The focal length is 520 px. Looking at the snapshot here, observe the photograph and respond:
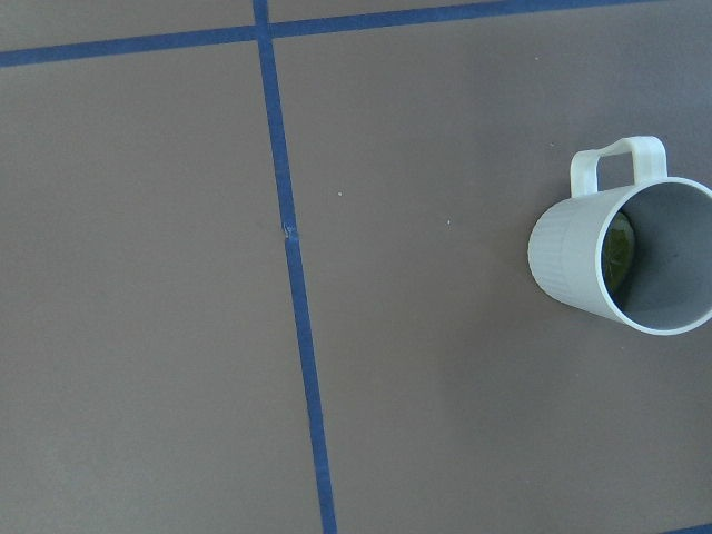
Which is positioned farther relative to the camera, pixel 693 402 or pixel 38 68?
pixel 693 402

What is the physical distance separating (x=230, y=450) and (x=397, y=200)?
0.207 m

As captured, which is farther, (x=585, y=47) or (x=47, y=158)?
(x=585, y=47)

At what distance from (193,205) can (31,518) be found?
0.240 metres

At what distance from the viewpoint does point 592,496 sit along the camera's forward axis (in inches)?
14.94

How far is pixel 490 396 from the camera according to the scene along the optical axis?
369 mm

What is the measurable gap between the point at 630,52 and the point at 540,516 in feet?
1.110

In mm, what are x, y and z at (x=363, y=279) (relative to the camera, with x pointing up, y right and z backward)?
(-7, 5, -357)

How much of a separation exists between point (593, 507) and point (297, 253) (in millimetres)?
286

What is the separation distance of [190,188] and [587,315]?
0.291 meters

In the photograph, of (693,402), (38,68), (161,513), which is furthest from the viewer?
(693,402)

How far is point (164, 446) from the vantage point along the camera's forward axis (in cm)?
35.3

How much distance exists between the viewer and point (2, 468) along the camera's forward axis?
34.5 cm

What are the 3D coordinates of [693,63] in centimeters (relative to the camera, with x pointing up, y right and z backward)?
(14.7, 24.0, -36.6)

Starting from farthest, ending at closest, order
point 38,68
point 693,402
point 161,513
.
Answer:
point 693,402 → point 161,513 → point 38,68

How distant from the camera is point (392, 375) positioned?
1.190 ft

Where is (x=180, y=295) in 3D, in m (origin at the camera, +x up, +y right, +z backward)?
(-0.017, -0.118, -0.348)

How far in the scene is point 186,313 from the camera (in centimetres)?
34.9

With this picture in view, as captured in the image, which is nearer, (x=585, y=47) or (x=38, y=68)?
(x=38, y=68)

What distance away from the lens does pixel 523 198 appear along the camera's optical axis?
363 millimetres

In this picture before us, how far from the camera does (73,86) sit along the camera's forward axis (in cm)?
33.5

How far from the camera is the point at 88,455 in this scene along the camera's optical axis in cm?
34.9

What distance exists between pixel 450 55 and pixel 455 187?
0.295 ft
